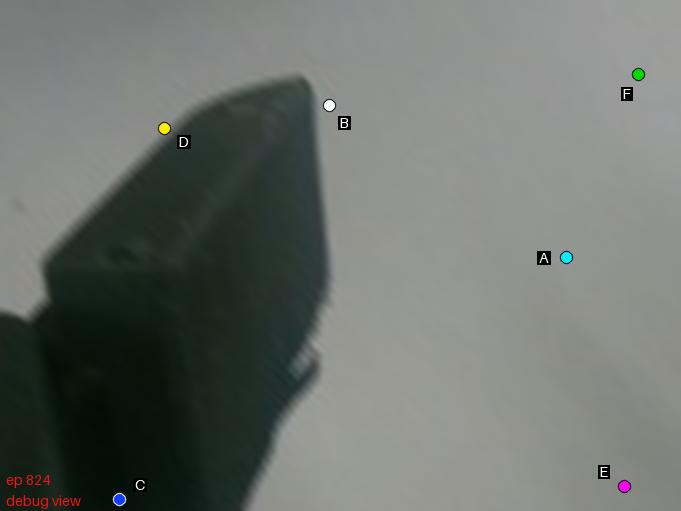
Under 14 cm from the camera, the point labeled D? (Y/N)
N
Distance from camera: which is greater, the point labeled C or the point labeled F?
point labeled F
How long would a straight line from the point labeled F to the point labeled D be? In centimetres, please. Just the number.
10.8
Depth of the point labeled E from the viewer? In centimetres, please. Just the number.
16.8
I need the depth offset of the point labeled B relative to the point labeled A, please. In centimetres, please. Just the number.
3.4
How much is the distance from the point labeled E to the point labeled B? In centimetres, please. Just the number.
10.7
